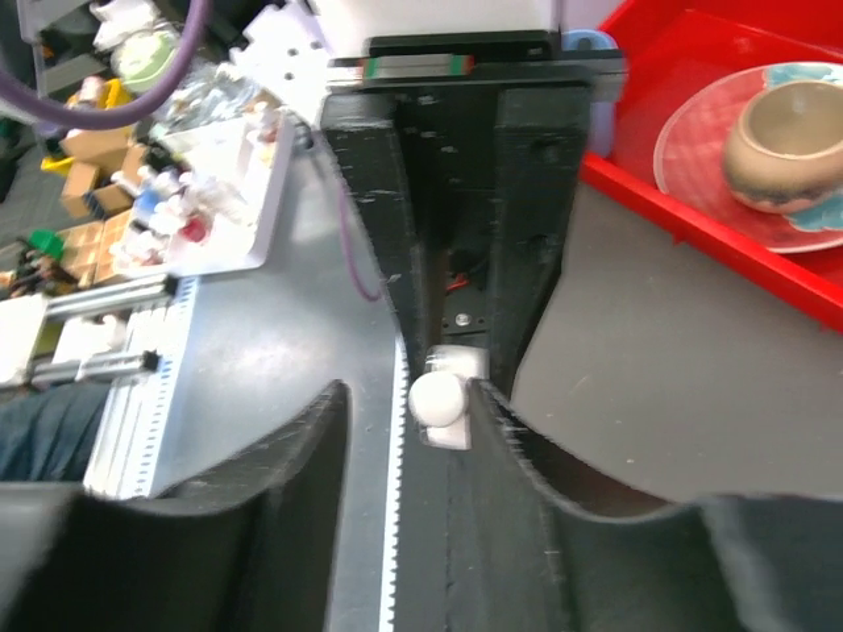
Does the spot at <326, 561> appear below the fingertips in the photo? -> Yes.
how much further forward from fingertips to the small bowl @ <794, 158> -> Only counting the approach direction, the small bowl @ <794, 158> is forward of the fingertip plane by 10.9 in.
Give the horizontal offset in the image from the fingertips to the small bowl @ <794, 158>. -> To be in line with the small bowl @ <794, 158>, the fingertips should slide 11.8 in to the right.
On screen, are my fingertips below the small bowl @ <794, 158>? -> Yes.
